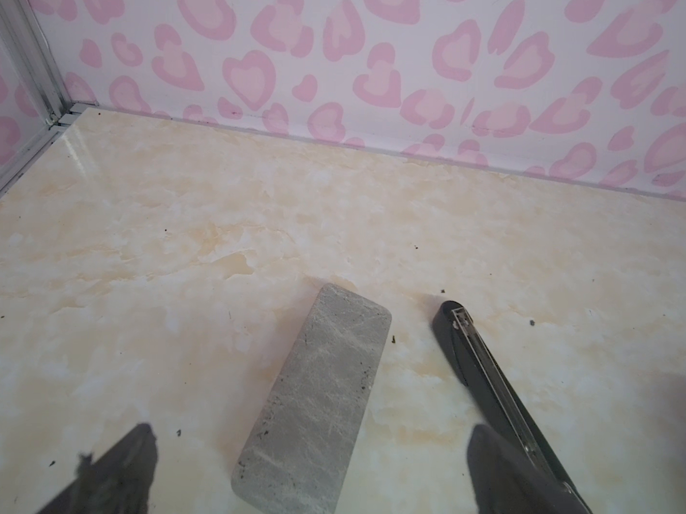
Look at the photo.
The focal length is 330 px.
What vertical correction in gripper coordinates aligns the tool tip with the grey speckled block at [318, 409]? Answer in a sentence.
You'd move 101 millimetres down.
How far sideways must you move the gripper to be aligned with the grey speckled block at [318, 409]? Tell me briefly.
Probably 9 millimetres to the right.
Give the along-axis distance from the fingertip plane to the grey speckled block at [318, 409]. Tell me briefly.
95 millimetres along the approach axis.
